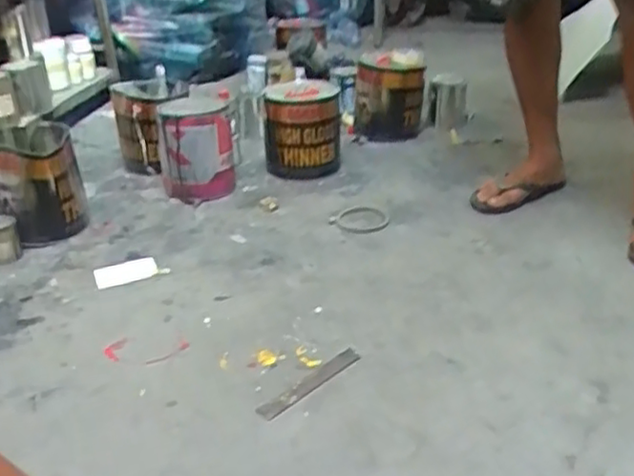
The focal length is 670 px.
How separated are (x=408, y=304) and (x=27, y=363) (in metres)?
0.60

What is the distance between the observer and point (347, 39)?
2.80m

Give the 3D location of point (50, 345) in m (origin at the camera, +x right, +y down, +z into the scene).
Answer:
(-0.409, 0.165, 1.032)

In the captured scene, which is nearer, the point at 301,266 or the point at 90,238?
the point at 301,266

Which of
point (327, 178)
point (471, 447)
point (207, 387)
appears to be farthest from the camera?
point (327, 178)

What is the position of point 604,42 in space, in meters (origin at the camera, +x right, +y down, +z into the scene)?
(0.801, -0.543, 1.874)

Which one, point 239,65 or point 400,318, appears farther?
point 239,65

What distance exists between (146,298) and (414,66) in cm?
95.6

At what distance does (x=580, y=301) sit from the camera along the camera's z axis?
3.464 ft

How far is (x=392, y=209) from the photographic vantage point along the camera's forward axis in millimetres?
1380

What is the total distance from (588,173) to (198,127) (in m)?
0.87

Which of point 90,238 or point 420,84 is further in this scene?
point 420,84

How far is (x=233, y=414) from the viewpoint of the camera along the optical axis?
0.89 meters

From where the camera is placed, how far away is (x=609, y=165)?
150.0 centimetres

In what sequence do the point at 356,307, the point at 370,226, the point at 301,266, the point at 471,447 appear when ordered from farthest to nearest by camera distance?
1. the point at 370,226
2. the point at 301,266
3. the point at 356,307
4. the point at 471,447

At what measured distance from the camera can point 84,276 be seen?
1.28m

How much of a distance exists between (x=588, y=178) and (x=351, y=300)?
730mm

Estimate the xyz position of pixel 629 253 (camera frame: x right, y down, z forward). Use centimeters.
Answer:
(55.5, 2.8, 119.7)

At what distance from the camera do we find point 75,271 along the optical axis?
127.8cm

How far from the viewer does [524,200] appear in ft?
4.54

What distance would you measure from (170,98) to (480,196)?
76.6 cm

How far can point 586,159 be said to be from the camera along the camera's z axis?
154.3 centimetres

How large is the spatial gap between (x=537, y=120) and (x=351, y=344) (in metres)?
0.67
